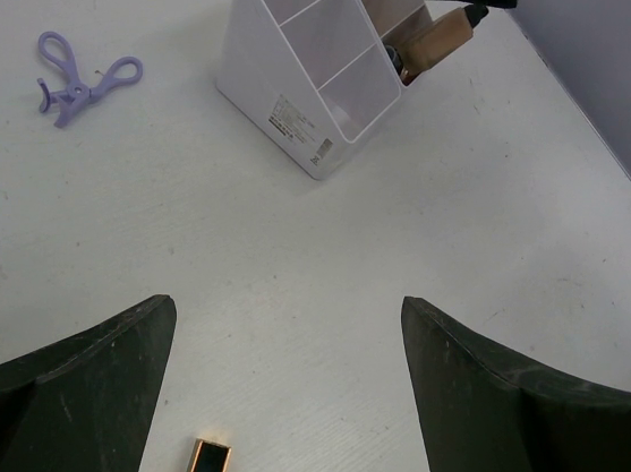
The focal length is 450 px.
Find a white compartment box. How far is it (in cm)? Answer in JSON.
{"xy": [304, 105], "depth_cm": 37.2}
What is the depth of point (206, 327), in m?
0.35
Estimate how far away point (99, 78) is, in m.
0.40
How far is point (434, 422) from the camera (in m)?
0.11
